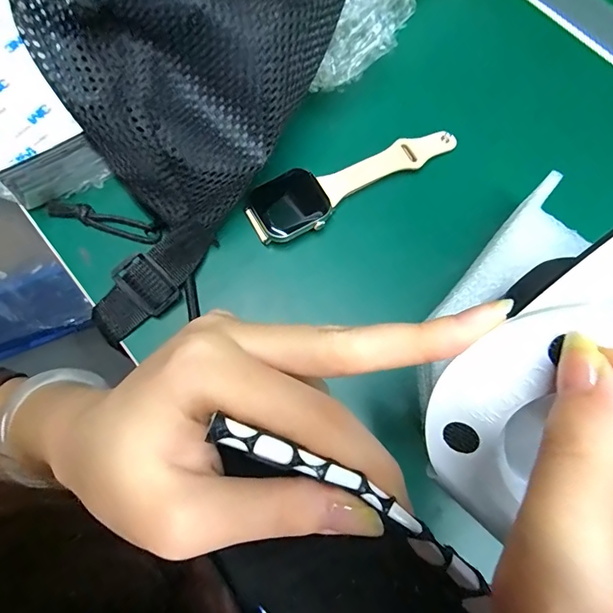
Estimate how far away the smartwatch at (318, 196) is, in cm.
24.2
